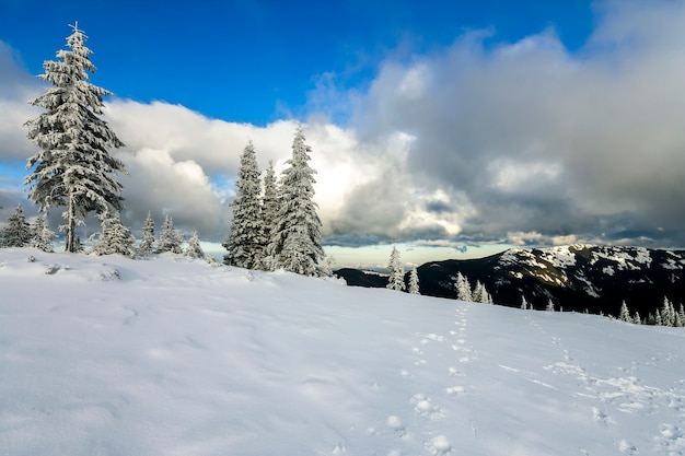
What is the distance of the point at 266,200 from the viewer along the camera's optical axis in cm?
3453

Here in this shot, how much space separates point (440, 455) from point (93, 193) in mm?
20593

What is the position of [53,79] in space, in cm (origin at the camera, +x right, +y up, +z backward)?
(-1566, 805, -1773)

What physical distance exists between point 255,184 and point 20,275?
2382 centimetres

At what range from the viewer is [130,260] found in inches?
610

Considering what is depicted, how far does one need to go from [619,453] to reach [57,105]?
26.3m

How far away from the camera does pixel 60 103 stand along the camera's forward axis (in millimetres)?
18578

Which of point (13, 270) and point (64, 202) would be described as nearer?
point (13, 270)

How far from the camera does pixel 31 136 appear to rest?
58.5 ft

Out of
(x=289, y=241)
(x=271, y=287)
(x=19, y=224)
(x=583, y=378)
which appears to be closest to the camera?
(x=583, y=378)

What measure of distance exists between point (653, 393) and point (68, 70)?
27.7m

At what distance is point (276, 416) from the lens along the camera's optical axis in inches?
201

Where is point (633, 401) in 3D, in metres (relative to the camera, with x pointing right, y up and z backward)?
(6.18, -3.70, -6.97)

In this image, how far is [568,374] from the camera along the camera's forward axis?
843 cm

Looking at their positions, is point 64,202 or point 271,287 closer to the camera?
point 271,287

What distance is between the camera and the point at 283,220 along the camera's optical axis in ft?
93.9

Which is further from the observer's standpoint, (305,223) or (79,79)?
(305,223)

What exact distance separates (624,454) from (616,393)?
3071 millimetres

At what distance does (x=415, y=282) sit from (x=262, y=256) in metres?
32.5

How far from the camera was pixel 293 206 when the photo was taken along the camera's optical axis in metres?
28.5

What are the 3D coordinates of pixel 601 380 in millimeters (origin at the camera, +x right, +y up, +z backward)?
(6469, -3802, -8195)

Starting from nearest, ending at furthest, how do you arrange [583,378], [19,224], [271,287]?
1. [583,378]
2. [271,287]
3. [19,224]

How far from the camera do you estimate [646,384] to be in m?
8.22
